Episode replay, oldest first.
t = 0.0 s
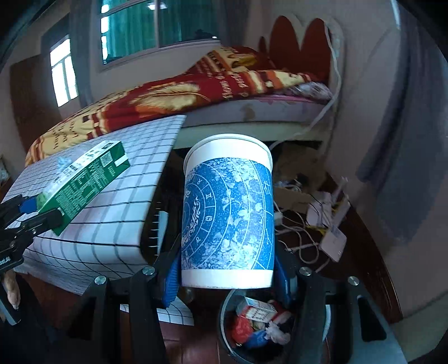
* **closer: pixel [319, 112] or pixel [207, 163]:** pixel [207, 163]
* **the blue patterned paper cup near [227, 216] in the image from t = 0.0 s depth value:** 8.0cm
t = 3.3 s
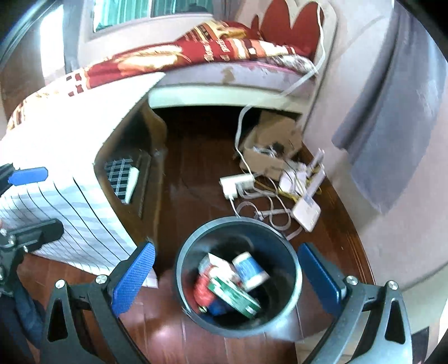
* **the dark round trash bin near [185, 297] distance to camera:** 24.8cm
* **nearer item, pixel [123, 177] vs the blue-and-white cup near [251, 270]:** the blue-and-white cup near [251, 270]
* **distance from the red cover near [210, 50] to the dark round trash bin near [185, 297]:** 77.1cm
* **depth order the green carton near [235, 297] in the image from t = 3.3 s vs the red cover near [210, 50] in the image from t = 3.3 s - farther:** the red cover
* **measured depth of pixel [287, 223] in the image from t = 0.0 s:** 72.4cm
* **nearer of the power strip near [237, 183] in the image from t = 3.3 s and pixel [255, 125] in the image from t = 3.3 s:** the power strip near [237, 183] in the image from t = 3.3 s
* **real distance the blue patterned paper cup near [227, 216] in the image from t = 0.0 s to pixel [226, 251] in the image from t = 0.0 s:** 1.6cm
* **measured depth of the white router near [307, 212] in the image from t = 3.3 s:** 63.9cm
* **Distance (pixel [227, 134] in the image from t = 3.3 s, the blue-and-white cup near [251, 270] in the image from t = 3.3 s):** 82.4cm
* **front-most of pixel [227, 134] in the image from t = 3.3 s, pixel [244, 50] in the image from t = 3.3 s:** pixel [244, 50] in the image from t = 3.3 s
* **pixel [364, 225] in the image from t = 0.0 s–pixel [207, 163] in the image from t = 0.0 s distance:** 82.5cm
